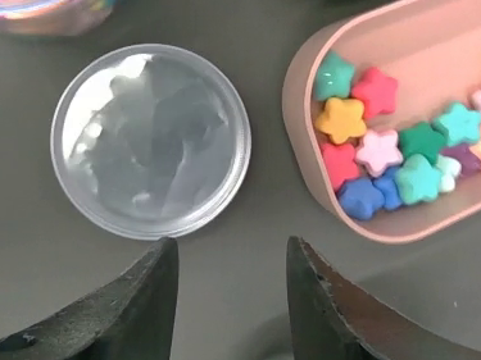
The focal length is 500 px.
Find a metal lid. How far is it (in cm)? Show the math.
Pixel: (150, 140)
Edge pixels: (51, 141), (250, 141)
Apparent size = 250 - 51 = 199 px
Real size: about 8.9 cm
Depth = focal length * real size / apparent size = 500 * 8.9 / 199 = 22.4 cm
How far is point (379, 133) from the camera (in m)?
0.241
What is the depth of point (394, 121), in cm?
25.0
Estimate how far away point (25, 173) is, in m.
0.224
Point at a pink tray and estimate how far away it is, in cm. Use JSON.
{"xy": [430, 39], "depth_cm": 24.6}
